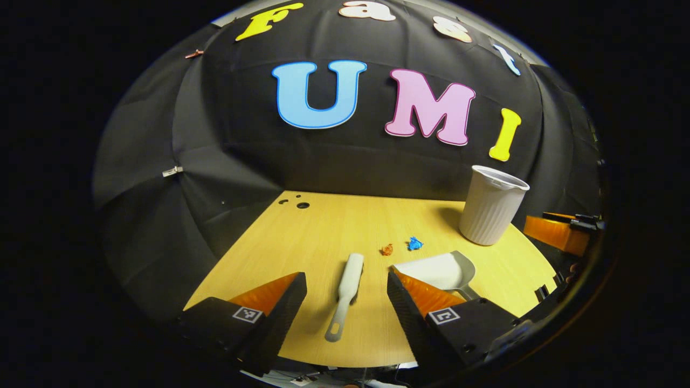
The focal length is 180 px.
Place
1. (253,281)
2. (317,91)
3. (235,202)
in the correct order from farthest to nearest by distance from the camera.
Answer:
(235,202)
(317,91)
(253,281)

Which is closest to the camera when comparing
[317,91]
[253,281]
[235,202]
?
[253,281]

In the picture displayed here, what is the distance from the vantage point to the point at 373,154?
0.61 metres

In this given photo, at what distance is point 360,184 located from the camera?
27.04 inches

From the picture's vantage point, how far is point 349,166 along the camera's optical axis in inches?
25.37

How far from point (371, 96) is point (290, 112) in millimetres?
290

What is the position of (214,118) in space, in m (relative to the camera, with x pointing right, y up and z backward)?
(-0.554, 0.383, -0.505)

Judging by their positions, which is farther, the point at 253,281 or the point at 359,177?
the point at 359,177

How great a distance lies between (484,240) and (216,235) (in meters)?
1.05

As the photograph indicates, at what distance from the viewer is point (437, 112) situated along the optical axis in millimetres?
488

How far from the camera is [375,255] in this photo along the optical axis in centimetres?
42.8

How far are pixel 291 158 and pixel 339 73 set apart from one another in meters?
0.41

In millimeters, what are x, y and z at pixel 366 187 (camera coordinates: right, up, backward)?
(89, 45, -693)

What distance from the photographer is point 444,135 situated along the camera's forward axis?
531mm

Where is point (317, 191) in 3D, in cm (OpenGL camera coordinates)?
(-11.4, 3.2, -71.5)

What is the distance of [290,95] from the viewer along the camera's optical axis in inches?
19.02

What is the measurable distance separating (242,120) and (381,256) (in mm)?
736

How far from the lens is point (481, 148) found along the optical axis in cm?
52.4

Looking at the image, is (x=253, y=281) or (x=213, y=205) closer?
(x=253, y=281)

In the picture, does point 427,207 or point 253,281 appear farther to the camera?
point 427,207

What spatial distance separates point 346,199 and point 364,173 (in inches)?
5.83

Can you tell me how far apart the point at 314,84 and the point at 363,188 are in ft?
1.63

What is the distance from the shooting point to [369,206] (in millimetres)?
671
